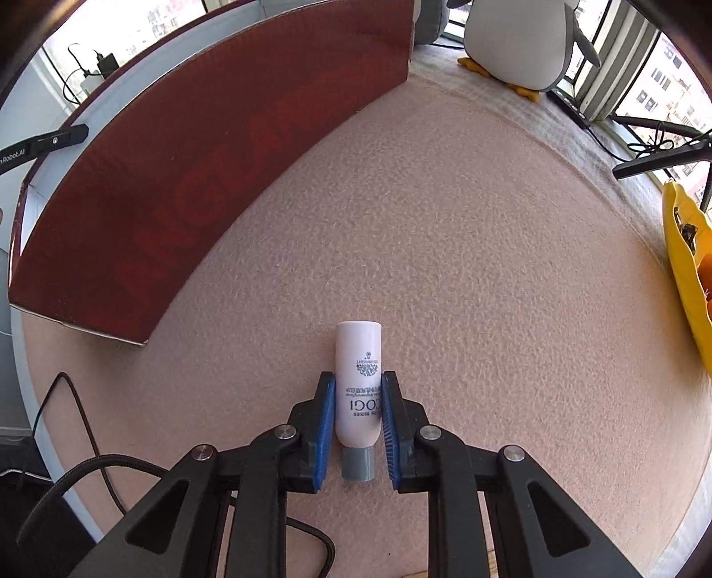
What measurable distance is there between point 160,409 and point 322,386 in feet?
0.358

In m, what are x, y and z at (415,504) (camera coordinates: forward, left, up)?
(0.112, -0.029, -0.100)

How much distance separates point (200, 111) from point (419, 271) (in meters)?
0.135

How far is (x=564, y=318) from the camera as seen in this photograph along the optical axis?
133 millimetres

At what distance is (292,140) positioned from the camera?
0.146m

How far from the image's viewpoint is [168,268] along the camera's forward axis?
0.125m

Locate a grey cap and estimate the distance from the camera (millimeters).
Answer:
(358, 464), 108 millimeters

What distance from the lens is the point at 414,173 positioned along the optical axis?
159 mm

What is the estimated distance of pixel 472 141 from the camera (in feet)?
0.553

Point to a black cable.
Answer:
[87, 468]

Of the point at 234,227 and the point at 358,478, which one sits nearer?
the point at 358,478

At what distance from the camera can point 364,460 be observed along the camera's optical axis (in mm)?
109

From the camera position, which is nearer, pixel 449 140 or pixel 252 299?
pixel 252 299

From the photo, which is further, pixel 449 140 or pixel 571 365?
pixel 449 140

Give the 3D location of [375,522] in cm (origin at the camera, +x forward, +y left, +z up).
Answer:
(11.0, -0.9, -10.9)

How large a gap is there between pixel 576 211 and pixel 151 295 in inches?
11.67

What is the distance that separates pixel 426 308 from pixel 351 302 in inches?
1.49

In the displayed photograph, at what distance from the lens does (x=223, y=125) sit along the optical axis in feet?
0.321

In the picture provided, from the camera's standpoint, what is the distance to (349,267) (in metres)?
0.144
